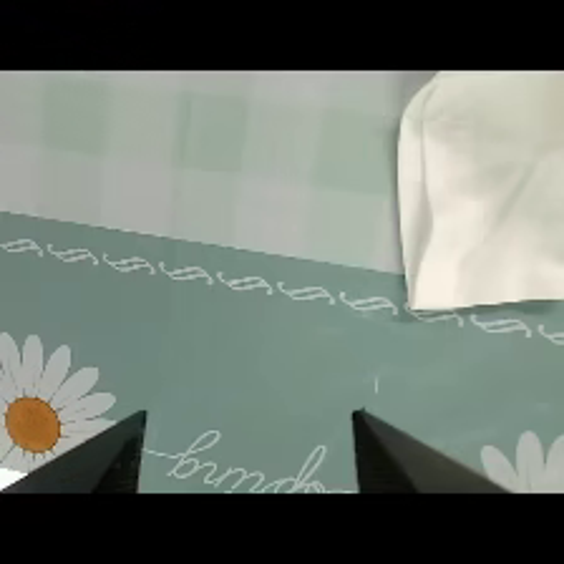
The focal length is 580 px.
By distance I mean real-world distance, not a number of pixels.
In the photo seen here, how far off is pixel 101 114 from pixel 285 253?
0.130m

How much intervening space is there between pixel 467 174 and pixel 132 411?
233 mm

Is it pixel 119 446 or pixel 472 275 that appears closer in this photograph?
pixel 119 446

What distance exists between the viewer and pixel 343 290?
0.318 meters

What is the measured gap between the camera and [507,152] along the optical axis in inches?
11.54

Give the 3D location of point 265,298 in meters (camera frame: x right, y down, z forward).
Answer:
(0.012, -0.009, 0.328)

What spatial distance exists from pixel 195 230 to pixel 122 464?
7.40 inches

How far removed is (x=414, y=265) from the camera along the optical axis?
12.23 inches

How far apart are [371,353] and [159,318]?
12.4 cm

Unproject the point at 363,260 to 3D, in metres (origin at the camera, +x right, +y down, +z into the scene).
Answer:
(0.065, -0.029, 0.315)

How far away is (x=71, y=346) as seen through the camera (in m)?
0.358

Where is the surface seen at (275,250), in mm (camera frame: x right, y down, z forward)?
(17, -36, 324)

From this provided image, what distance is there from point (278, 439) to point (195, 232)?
0.427 feet

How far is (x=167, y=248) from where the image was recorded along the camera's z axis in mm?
336

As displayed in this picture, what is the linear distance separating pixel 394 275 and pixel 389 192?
0.145 ft

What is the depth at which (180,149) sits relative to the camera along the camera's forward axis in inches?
12.70

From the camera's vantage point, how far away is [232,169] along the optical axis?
12.62 inches

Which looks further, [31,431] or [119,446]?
[31,431]

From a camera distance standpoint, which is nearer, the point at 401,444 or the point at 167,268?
the point at 401,444

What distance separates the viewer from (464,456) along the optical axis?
32.4 cm

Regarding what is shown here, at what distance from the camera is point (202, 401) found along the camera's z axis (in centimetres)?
34.3
